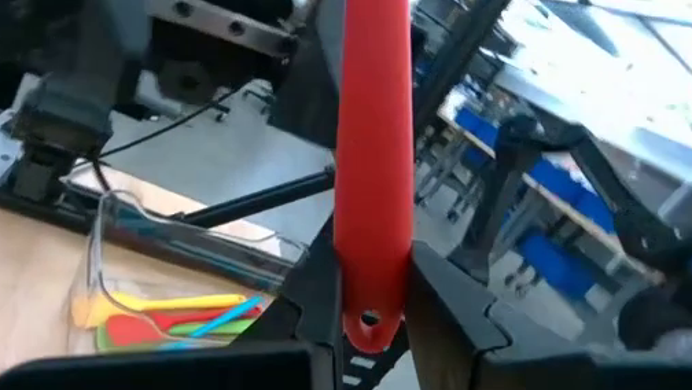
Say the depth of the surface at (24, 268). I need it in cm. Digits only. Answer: 42.5
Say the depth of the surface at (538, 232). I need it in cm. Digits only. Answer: 401.3
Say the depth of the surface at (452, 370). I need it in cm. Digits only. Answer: 7.1
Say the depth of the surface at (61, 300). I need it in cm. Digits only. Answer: 42.0
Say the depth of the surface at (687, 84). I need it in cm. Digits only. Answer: 437.5
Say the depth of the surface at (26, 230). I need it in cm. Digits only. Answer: 46.6
